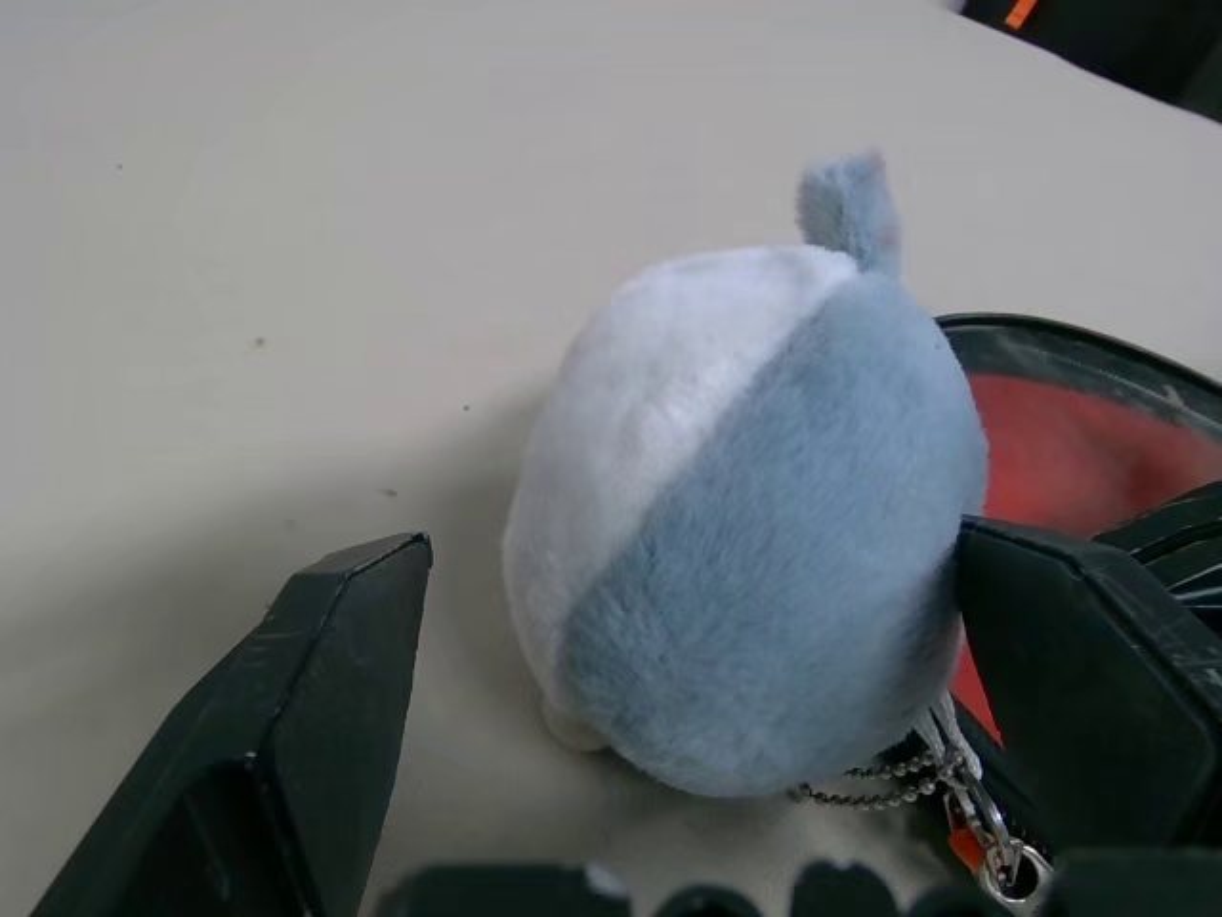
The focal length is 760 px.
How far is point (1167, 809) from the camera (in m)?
0.064
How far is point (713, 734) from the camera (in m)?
0.087
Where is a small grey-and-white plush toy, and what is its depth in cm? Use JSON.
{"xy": [745, 554], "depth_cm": 8.1}
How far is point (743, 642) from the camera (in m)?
0.083
